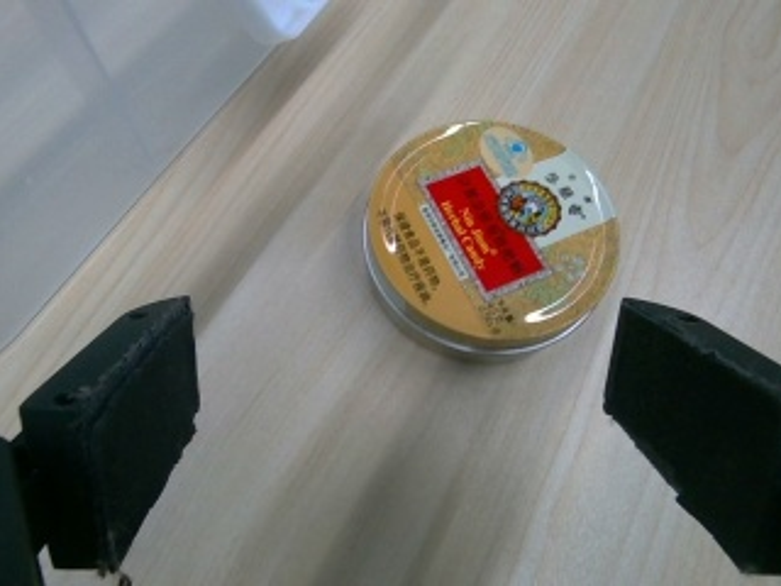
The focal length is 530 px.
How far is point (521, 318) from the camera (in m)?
0.14
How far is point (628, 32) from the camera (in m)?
0.21
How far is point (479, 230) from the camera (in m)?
0.15
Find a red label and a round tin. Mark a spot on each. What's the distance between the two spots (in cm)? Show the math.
Red label: at (506, 262), depth ≈ 14.2 cm
Round tin: at (491, 225), depth ≈ 14.7 cm
Offset in the image plane ≈ 1.1 cm
Depth offset = 14.7 - 14.2 = 0.5 cm
Straight-line distance = sqrt(offset in the image plane^2 + depth offset^2) = sqrt(1.1^2 + 0.5^2) = 1.2 cm
